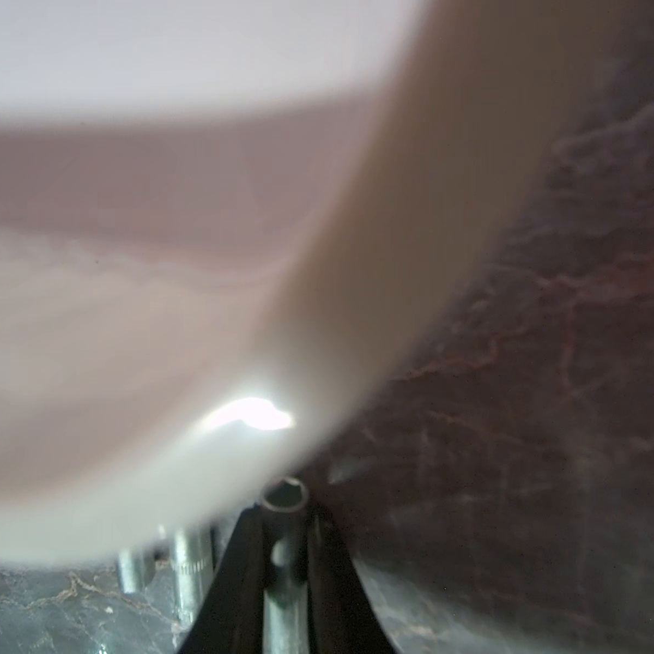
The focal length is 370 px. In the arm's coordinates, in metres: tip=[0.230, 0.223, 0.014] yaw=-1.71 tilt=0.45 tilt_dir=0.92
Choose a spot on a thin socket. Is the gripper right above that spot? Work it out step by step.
Thin socket: at (189, 543)
Where the gripper would land: (285, 530)
Offset right in the picture ≈ -0.026 m
Offset up in the picture ≈ -0.009 m
Picture right, in the arm's axes = (cos(yaw), sin(yaw)) = (cos(-1.71), sin(-1.71)) = (-0.139, -0.990)
Picture up, in the arm's axes = (-sin(yaw), cos(yaw)) = (0.990, -0.139)
Move = offset right × picture right + offset up × picture up = -0.026 × (-0.139, -0.990) + (-0.009) × (0.990, -0.139) = (-0.005, 0.027) m
New position = tip + move = (0.230, 0.223) + (-0.005, 0.027) = (0.225, 0.250) m
Distance to move = √((-0.005)² + 0.027²) = 0.027 m
Lined up (within 0.02 m)? 0.027 ≥ 0.02, so no
